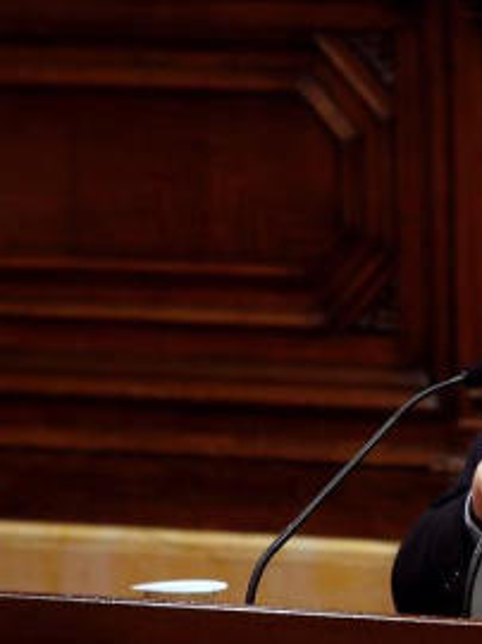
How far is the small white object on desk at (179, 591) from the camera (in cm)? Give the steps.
Endpoints: (131, 589), (228, 589)
True size ≈ 12.1 cm
Size in pixels = 228 - 131 = 97 px
Focal length ≈ 4740 px
Depth = focal length · true size / size in pixels = 4740 · 12.1 / 97 = 591.3 cm
